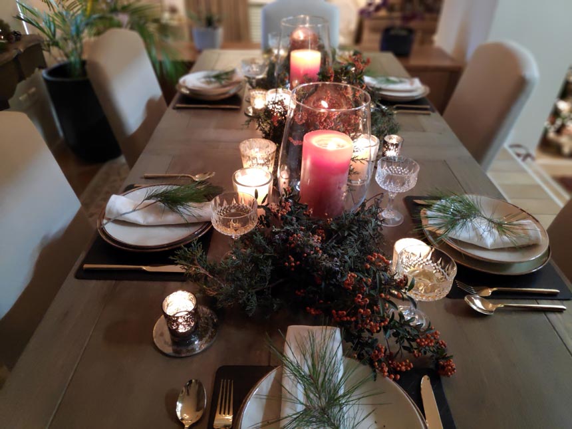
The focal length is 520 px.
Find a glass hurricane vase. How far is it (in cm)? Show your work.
Pixel: (327, 147)
Endpoints: (324, 217), (330, 82)
Apparent span = √((330 - 324)² + (217 - 82)²) = 135 px
True span ≈ 27.2 cm
Depth = focal length · true span / apparent span = 520 · 27.2 / 135 = 104.8 cm
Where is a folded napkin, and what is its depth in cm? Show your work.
Pixel: (491, 235)
Endpoints: (428, 224), (541, 237)
Apparent span = √((541 - 428)² + (237 - 224)²) = 114 px
True span ≈ 24.1 cm
Depth = focal length · true span / apparent span = 520 · 24.1 / 114 = 109.9 cm
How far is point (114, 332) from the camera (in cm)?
94.4
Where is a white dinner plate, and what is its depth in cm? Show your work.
Pixel: (501, 252)
Endpoints: (421, 219), (547, 245)
Apparent span = √((547 - 421)² + (245 - 219)²) = 129 px
True span ≈ 26.9 cm
Depth = focal length · true span / apparent span = 520 · 26.9 / 129 = 108.4 cm
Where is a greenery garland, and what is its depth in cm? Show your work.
Pixel: (322, 282)
Endpoints: (192, 244), (453, 364)
Apparent span = √((453 - 192)² + (364 - 244)²) = 287 px
True span ≈ 51.7 cm
Depth = focal length · true span / apparent span = 520 · 51.7 / 287 = 93.7 cm
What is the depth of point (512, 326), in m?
0.976
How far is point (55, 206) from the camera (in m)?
1.294
